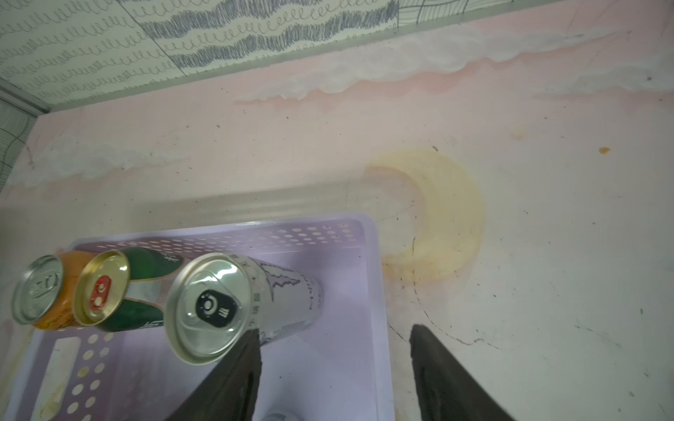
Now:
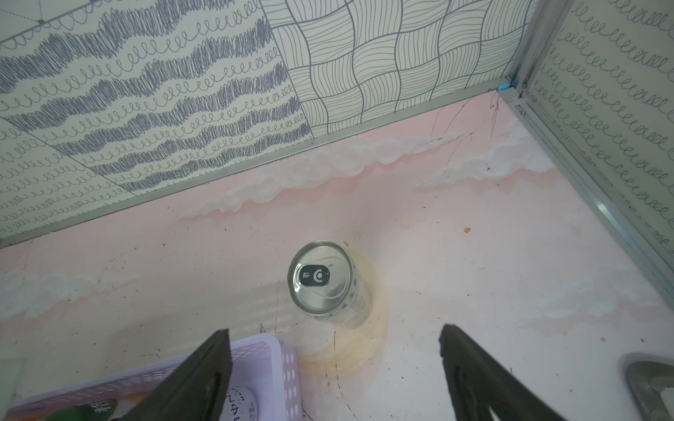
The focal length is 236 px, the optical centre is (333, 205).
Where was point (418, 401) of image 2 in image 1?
[512, 322]
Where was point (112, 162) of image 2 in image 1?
[164, 20]
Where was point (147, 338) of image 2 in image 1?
[203, 215]
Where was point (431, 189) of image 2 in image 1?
[558, 97]
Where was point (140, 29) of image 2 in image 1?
out of view
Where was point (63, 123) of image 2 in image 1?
out of view
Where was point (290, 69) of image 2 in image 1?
out of view
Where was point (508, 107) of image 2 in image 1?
out of view
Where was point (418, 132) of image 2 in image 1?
[547, 26]
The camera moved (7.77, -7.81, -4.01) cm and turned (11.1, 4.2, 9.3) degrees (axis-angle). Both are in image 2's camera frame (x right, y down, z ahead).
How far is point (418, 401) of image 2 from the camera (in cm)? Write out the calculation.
Same point in image 1: (512, 322)
Lens distortion: small, but non-square pixels can throw off triangulation
Depth ≈ 25.0 cm
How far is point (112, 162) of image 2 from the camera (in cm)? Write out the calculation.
Same point in image 1: (164, 20)
Lens distortion: small, but non-square pixels can throw off triangulation
Depth ≈ 44.1 cm
